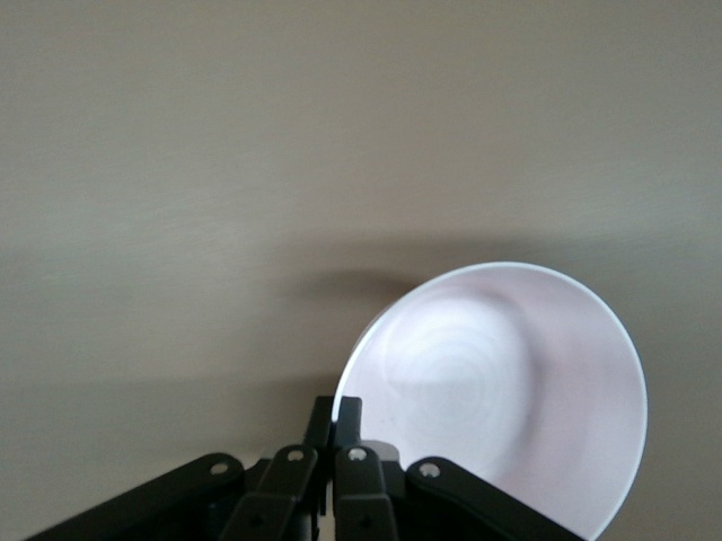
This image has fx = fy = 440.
Question: How much distance lies between the spot at pixel column 155, row 28 and the spot at pixel column 241, row 296, point to point? Answer in centimetres. Roughly is fine. Say it as you would aloud.
Answer: thirteen centimetres

Question: How far into the scene is the spot at pixel column 648, row 454, counting from the camera? Answer in centimetres. Roughly is fine. Say it as you would aloud.
Answer: twenty-three centimetres

Question: Quick one: the spot at pixel column 241, row 296 or the spot at pixel column 507, row 291, which is farther out from the camera?
Answer: the spot at pixel column 241, row 296

Question: How much distance separates the camera from the spot at pixel column 394, row 457? Answer in centimetres. Roughly is fine. Say it as you would aloud.
Answer: sixteen centimetres

Question: Compute the norm of the vector from the spot at pixel column 507, row 291 to the spot at pixel column 182, row 300. Answer in centimetres. Roughly is fine. Say it as you would aloud.
Answer: fifteen centimetres

Question: How far does the camera sit from the spot at pixel column 680, row 336? Answer in centimetres. Roughly is fine. Say it as you would aloud.
Answer: twenty-two centimetres

Question: I'd like to know the distance between the spot at pixel column 648, row 454 and the spot at pixel column 394, row 457. Answer in centimetres. Roughly is fine. Say it as you would aloud.
Answer: sixteen centimetres

